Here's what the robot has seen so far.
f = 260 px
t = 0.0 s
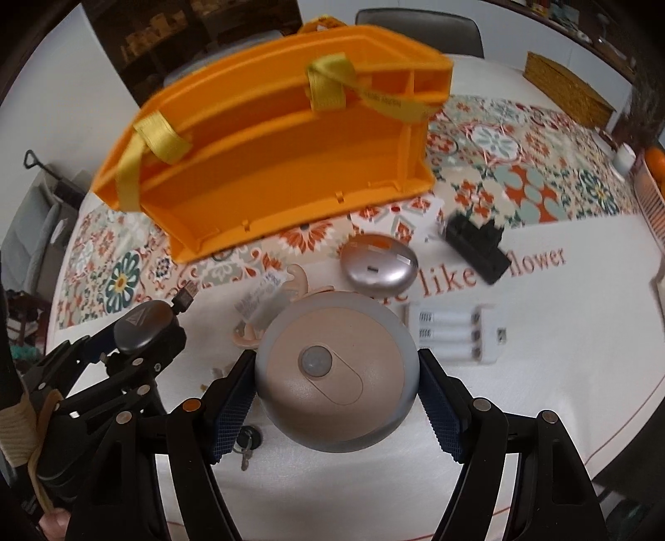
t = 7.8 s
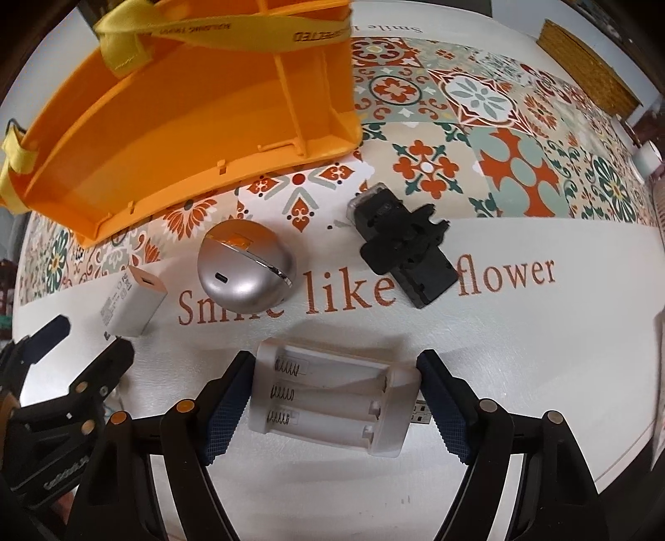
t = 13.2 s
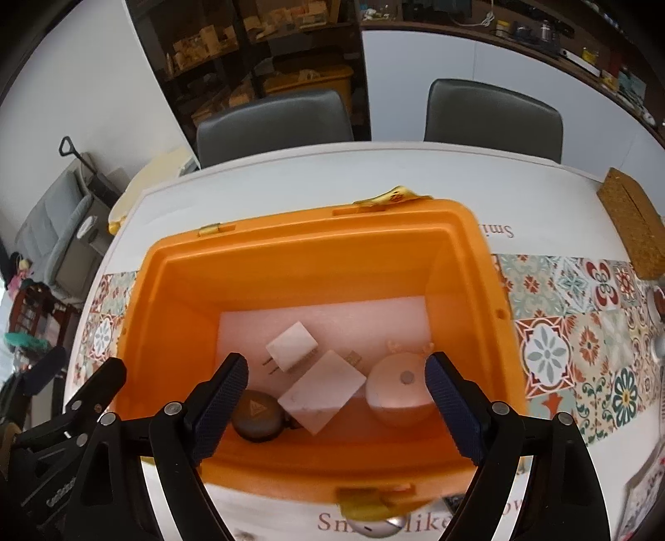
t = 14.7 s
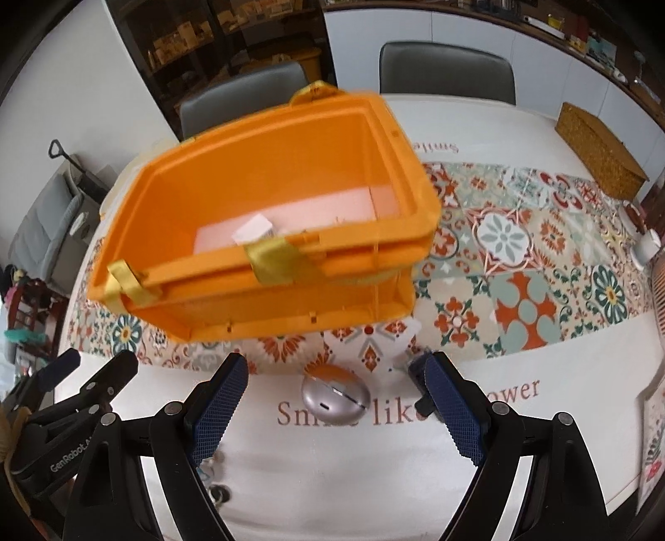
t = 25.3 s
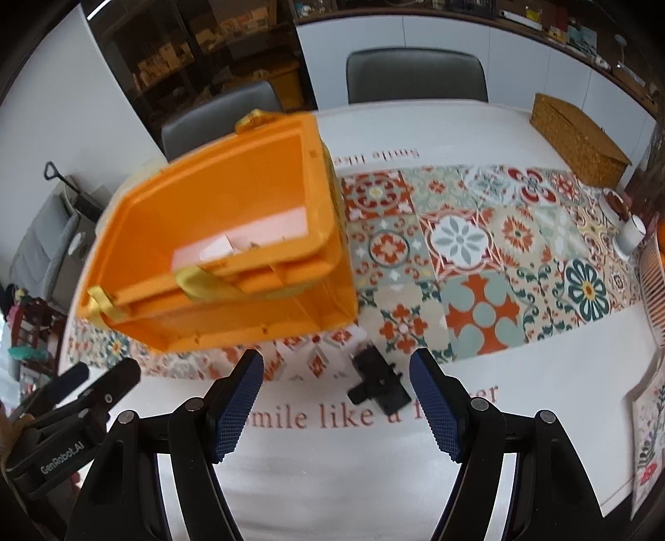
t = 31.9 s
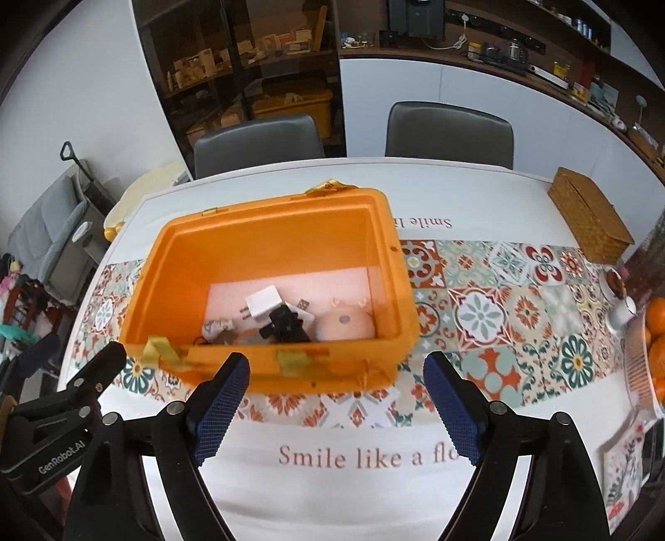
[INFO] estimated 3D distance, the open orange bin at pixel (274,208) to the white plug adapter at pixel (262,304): 12.8cm
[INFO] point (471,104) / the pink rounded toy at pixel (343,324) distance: 108.0cm
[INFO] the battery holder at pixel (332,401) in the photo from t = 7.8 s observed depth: 10.9cm
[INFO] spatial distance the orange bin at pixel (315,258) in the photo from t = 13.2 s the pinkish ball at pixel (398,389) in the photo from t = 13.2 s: 13.5cm
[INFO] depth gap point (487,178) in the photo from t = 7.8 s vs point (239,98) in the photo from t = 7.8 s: 5.1cm
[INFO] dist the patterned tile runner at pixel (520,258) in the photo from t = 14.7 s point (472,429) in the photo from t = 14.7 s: 27.6cm
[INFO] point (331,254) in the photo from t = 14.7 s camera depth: 14.0cm
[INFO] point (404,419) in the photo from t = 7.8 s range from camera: 10.2cm
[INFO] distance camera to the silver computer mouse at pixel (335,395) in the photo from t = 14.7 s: 20.2cm
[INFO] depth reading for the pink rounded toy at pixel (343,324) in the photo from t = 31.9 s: 29.7cm
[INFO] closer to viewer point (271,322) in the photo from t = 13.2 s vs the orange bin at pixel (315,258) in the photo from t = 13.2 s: The orange bin at pixel (315,258) in the photo from t = 13.2 s
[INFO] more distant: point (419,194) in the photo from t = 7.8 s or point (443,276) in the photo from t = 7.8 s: Point (419,194) in the photo from t = 7.8 s
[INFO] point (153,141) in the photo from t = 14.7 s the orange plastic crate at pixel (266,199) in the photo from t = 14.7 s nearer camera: The orange plastic crate at pixel (266,199) in the photo from t = 14.7 s
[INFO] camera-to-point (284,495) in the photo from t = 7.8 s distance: 12.5cm
